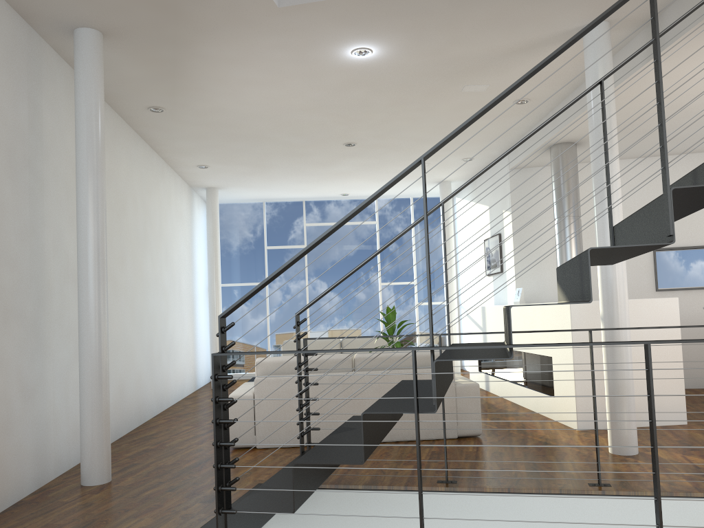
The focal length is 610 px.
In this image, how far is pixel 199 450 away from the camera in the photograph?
12.6ft

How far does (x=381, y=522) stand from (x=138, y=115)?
3.47m

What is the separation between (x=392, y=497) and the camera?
9.47 feet

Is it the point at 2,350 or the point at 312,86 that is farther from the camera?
the point at 312,86

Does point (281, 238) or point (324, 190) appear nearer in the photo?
point (324, 190)

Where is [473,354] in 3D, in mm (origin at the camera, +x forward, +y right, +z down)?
(2129, 424, 260)

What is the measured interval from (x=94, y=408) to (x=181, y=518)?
3.00 ft

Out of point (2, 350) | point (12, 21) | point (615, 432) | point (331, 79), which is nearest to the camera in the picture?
point (2, 350)

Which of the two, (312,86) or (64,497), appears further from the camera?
(312,86)

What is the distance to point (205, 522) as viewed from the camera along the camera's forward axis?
97.9 inches

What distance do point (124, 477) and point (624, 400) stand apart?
2.73 metres

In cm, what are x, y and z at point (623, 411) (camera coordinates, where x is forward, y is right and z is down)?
(330, 147, 71)

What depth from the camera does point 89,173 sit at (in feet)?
10.5

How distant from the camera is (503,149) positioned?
6.11 m

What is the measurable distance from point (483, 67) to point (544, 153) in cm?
178

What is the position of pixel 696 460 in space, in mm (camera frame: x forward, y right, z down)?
(3117, 1763, 926)

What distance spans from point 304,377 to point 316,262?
548 cm

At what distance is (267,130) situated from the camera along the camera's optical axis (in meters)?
5.17

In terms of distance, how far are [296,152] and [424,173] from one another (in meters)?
4.07

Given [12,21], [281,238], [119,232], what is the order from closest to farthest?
[12,21] → [119,232] → [281,238]

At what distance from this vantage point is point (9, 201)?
292cm

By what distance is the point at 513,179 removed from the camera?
6093mm

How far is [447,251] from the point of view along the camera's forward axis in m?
7.46
